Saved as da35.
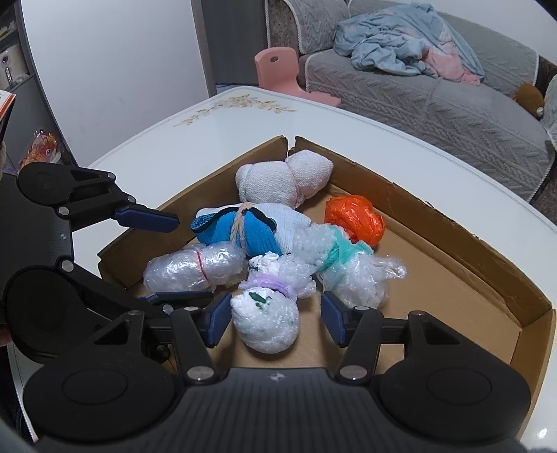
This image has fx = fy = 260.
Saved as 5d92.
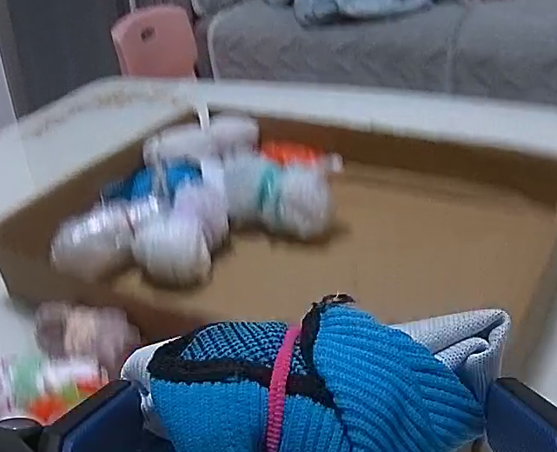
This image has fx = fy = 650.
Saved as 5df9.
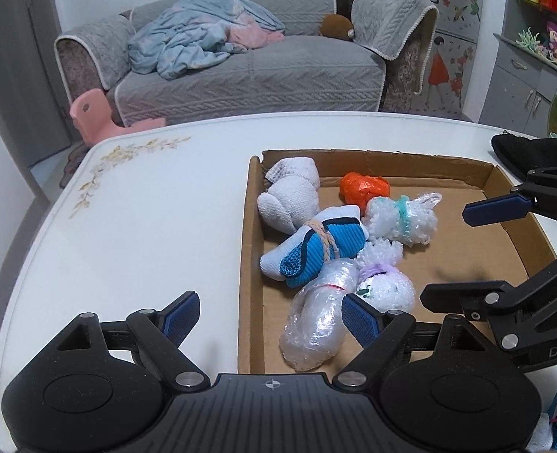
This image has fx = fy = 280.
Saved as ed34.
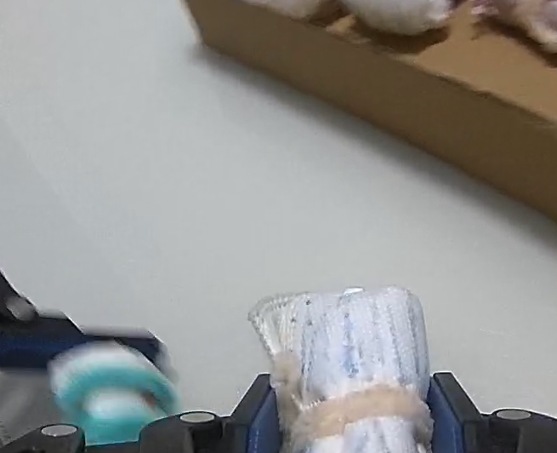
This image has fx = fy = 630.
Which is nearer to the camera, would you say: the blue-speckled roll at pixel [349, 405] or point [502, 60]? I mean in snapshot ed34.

The closer one is the blue-speckled roll at pixel [349, 405].

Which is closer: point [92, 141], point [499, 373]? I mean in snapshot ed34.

Point [499, 373], it seems.

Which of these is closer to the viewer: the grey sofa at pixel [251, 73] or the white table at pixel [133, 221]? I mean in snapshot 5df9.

The white table is nearer the lens.

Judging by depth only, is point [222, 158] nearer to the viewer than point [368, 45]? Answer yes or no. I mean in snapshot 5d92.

yes

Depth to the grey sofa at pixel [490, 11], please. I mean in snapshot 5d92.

About 1.31 meters from the camera.

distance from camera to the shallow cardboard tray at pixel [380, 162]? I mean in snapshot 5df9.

I'd say 0.30 meters.

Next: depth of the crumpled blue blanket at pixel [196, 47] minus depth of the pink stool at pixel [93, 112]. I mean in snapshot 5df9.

Approximately 0.12 meters.

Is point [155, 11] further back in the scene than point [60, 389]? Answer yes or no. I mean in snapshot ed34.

yes

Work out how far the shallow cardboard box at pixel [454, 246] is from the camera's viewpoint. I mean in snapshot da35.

Roughly 0.19 meters.

